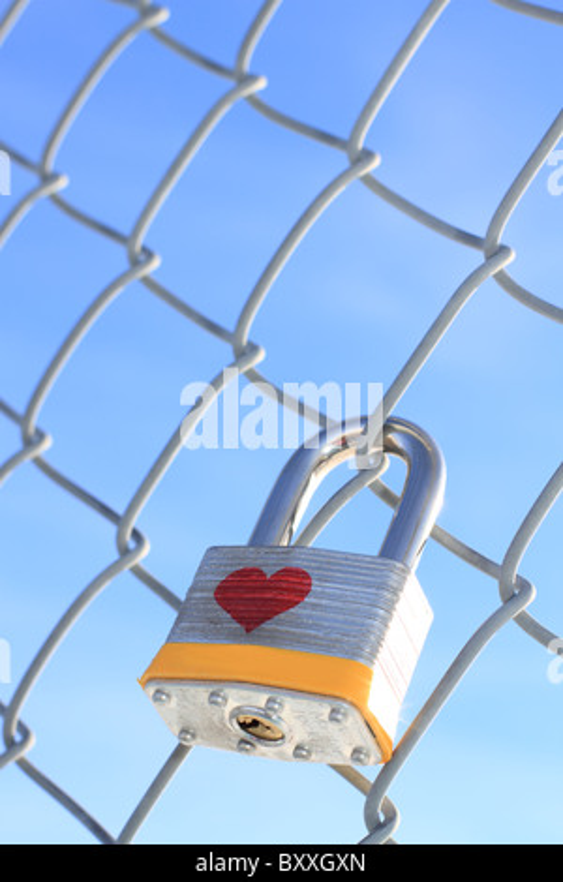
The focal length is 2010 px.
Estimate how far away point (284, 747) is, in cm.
36.5
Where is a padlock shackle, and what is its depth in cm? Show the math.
Location: (342, 451)
Opposite edges: (269, 498), (445, 479)
Size in pixels = sqrt((445 - 269)^2 + (498 - 479)^2) = 177 px
True size: about 3.4 cm
Distance from the camera = focal length * true size / size in pixels = 2010 * 3.4 / 177 = 38.6 cm
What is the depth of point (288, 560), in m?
0.361
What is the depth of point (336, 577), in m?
0.355
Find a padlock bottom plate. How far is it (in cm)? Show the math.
Location: (289, 719)
Opposite edges: (149, 697), (376, 742)
Size in pixels = sqrt((376 - 149)^2 + (742 - 697)^2) = 231 px
True size: about 4.1 cm
Distance from the camera = focal length * true size / size in pixels = 2010 * 4.1 / 231 = 35.7 cm
